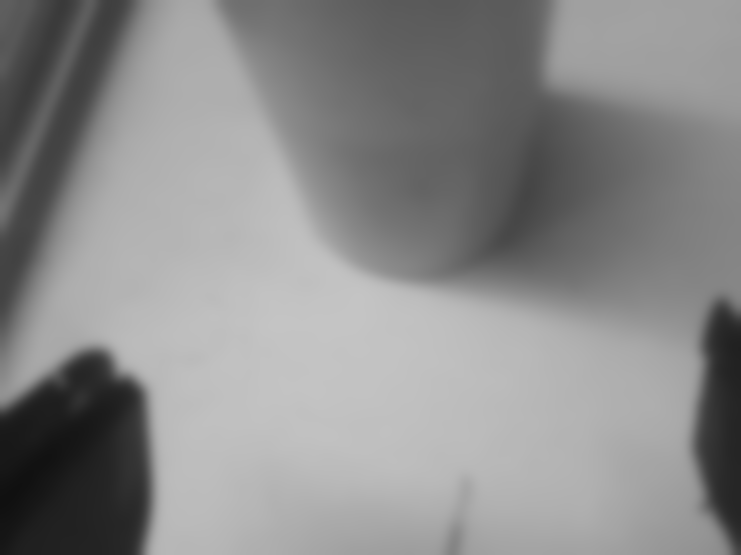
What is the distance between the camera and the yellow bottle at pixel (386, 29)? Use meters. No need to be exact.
0.12 m

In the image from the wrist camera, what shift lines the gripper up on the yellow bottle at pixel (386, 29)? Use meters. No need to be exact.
left 0.00 m and up 0.05 m

